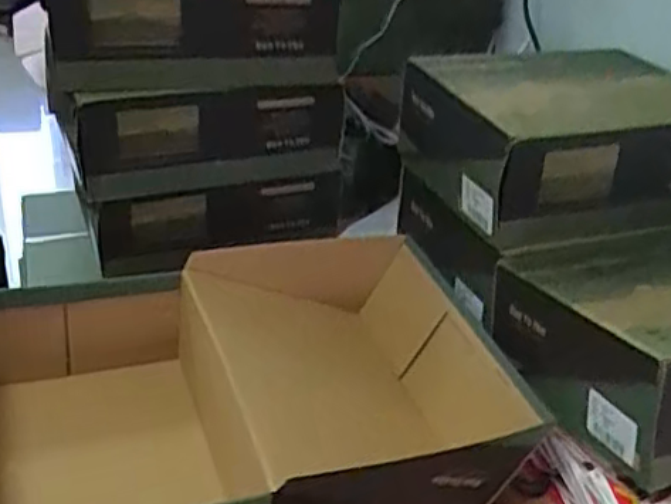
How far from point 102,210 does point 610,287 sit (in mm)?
608

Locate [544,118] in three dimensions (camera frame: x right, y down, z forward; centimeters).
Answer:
(23.0, -14.7, 89.7)

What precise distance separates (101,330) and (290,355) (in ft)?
0.70

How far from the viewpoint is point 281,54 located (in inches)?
38.04

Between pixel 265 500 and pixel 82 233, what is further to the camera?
pixel 82 233

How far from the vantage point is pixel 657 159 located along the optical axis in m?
0.92

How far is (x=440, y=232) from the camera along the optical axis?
3.283ft

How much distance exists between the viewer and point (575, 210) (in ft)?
2.93

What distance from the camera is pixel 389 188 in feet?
3.94

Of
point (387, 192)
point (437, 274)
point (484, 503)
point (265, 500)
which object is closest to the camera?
point (265, 500)

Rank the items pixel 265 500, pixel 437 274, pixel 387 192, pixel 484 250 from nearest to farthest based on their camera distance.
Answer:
1. pixel 265 500
2. pixel 484 250
3. pixel 437 274
4. pixel 387 192

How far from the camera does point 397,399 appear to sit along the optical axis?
3.123 ft

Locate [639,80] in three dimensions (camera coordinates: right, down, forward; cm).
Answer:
(37.6, -21.3, 100.2)

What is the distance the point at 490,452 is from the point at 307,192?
485 millimetres

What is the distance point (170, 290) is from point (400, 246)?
11.27 inches

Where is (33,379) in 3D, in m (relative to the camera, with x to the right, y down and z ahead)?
(-0.342, 0.145, 0.940)

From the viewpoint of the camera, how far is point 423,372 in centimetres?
96.1

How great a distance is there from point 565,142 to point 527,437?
31.3 cm

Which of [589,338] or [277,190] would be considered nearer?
[589,338]

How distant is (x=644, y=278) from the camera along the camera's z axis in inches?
32.37

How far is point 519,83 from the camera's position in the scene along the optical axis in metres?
0.96

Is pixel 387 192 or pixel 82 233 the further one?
pixel 82 233

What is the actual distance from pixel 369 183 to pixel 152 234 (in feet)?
1.04
